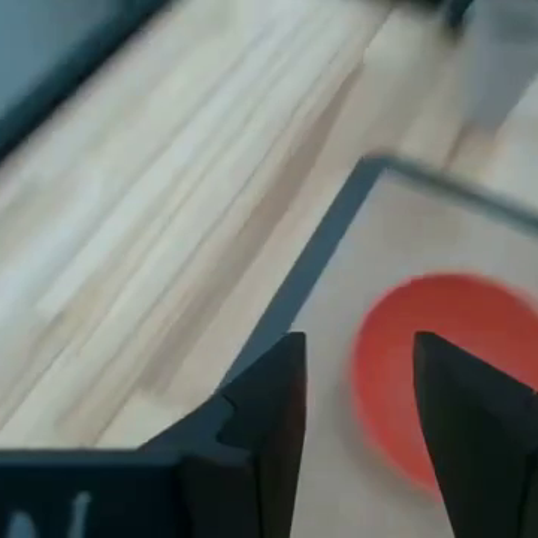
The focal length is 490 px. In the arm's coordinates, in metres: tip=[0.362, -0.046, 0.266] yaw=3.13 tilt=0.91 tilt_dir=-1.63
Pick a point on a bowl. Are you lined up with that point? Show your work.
Bowl: pixel (477, 322)
Going straight down, the gripper lands at: (312, 504)
Offset right in the picture ≈ 0.123 m
Offset up in the picture ≈ 0.123 m
Picture right, in the arm's axes = (cos(yaw), sin(yaw)) = (cos(3.13), sin(3.13)) = (-1.000, 0.012)
Picture up, in the arm's axes = (-sin(yaw), cos(yaw)) = (-0.012, -1.000)
Move = offset right × picture right + offset up × picture up = 0.123 × (-1.000, 0.012) + 0.123 × (-0.012, -1.000) = (-0.124, -0.122) m
Goal = tip + move = (0.362, -0.046) + (-0.124, -0.122) = (0.238, -0.168) m
Distance to move = √((-0.124)² + (-0.122)²) = 0.174 m
Lined up (within 0.02 m)? 0.174 ≥ 0.02, so no
